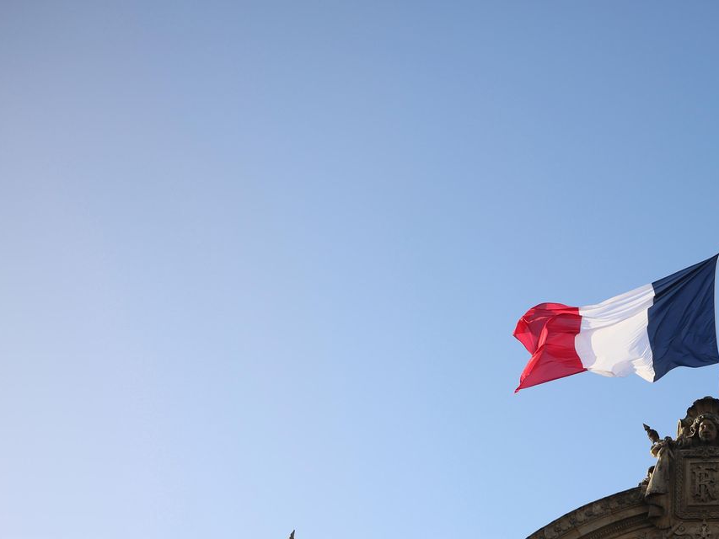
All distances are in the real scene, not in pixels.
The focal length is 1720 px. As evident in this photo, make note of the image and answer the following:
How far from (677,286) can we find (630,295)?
0.98 metres

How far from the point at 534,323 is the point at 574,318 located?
0.84 m

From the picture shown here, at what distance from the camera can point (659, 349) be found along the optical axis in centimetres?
3452

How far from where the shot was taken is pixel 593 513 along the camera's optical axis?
3319cm

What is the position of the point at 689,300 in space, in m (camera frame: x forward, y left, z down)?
(35.15, -6.71, 0.63)

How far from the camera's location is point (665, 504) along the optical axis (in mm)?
32892

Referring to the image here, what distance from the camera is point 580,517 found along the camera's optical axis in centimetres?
3322

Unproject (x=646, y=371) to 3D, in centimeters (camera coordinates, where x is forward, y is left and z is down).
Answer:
(3423, -570, 203)

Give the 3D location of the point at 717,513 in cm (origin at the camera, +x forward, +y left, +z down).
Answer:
(3265, -678, 461)

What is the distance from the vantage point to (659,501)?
3289cm

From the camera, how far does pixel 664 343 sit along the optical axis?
114ft

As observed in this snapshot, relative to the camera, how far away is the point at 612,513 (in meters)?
33.2

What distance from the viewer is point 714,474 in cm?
3287

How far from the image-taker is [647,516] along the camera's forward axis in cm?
3305

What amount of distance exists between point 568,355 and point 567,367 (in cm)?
28

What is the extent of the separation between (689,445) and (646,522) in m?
1.70

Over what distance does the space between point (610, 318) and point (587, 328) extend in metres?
0.53

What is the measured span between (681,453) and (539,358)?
3.92 m
